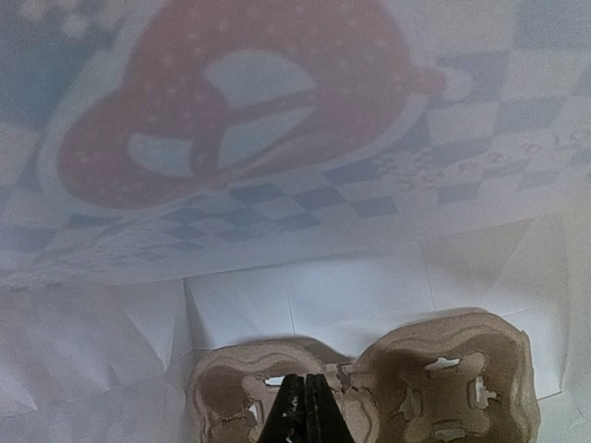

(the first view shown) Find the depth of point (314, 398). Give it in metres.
0.074 metres.
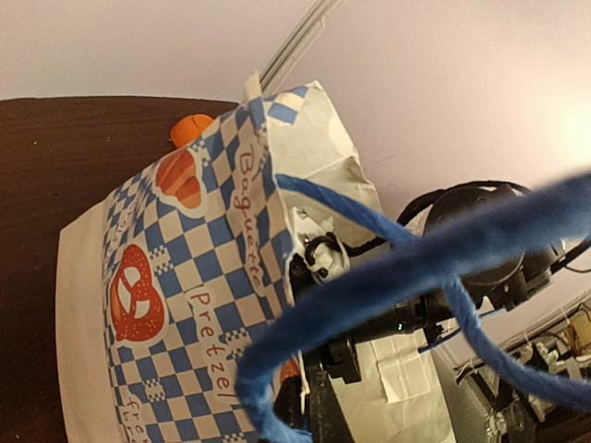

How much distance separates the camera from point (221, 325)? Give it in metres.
0.121 metres.
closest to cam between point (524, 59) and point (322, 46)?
Point (524, 59).
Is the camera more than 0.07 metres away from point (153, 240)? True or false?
True.
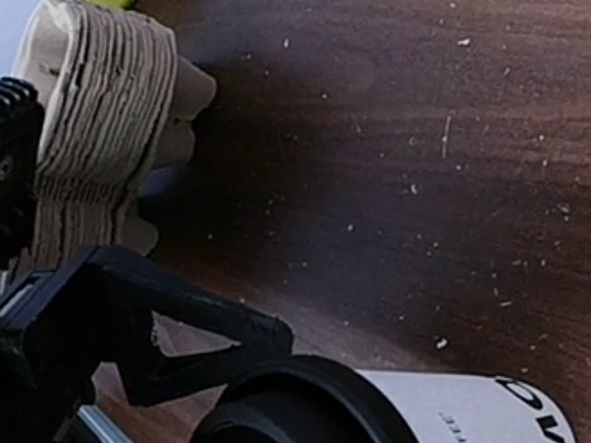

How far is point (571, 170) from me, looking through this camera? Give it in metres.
0.215 metres.
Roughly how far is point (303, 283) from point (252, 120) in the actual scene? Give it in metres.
0.108 metres.
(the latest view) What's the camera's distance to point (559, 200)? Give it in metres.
0.217 metres.
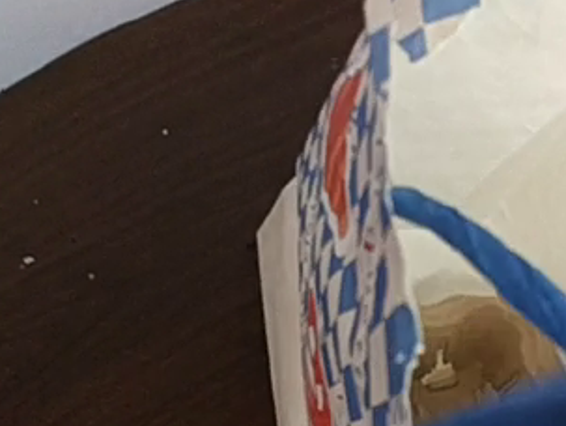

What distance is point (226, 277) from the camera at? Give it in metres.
0.413 metres.
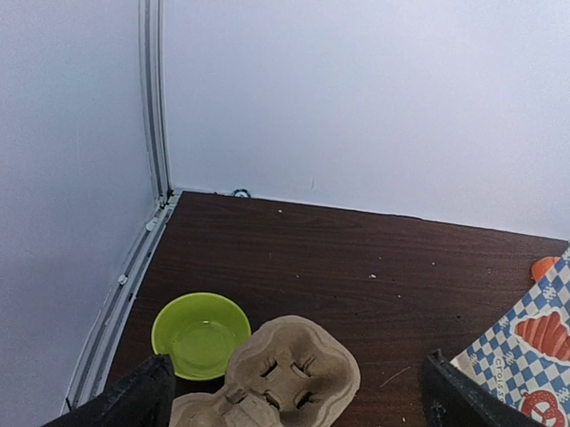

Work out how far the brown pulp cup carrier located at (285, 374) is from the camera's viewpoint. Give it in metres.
0.270 metres.
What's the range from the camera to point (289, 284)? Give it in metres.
0.444 metres.
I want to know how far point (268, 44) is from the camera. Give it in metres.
0.430 metres.
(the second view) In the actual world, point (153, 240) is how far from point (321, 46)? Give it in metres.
0.828 metres.
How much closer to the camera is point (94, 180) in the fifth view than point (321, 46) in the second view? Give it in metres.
0.416 metres.
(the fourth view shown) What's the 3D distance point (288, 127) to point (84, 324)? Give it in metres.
0.201 metres.
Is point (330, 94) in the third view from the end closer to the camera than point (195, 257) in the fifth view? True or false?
True.
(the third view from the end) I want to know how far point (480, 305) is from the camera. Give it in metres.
0.236 metres.
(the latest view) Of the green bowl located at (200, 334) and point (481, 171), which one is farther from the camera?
Point (481, 171).
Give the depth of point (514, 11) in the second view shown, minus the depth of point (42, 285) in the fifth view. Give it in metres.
0.229 metres.
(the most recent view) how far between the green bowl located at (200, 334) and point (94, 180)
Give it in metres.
0.257 metres.
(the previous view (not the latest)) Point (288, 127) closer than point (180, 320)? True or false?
False.
